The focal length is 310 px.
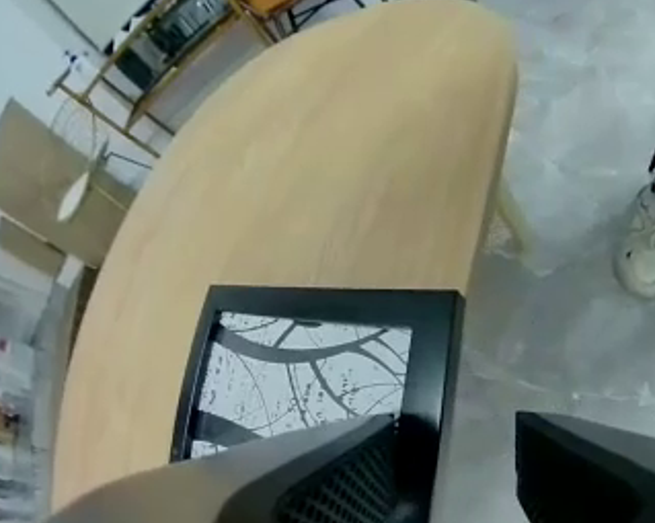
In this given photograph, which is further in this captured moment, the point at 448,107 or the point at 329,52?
the point at 329,52

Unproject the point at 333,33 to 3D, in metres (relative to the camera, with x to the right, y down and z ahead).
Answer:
(-0.012, -0.267, 0.334)

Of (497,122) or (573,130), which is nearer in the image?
(497,122)

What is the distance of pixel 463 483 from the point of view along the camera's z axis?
459mm

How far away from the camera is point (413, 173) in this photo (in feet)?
0.513

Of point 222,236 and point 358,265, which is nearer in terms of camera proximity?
point 358,265

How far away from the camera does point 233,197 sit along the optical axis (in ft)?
0.858

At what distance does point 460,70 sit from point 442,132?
62mm

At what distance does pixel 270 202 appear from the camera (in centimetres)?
22.4

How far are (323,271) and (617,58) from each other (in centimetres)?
110.8

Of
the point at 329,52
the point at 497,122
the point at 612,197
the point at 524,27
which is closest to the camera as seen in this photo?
the point at 497,122

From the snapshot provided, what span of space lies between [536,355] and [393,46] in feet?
1.747

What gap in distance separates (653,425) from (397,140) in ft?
1.919

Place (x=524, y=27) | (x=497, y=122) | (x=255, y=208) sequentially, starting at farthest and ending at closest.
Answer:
(x=524, y=27)
(x=255, y=208)
(x=497, y=122)

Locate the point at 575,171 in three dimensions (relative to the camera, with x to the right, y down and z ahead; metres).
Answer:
(0.542, -0.218, 0.532)

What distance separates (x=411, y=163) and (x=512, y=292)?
0.498m

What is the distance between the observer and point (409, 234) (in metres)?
0.141

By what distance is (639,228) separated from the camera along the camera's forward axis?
0.363m

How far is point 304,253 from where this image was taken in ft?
0.587

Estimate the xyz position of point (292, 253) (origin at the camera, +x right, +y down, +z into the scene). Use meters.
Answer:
(-0.020, -0.005, 0.185)

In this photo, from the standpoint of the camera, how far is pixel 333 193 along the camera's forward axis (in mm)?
187

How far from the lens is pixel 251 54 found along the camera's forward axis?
55.76 inches

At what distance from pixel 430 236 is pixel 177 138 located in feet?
1.592
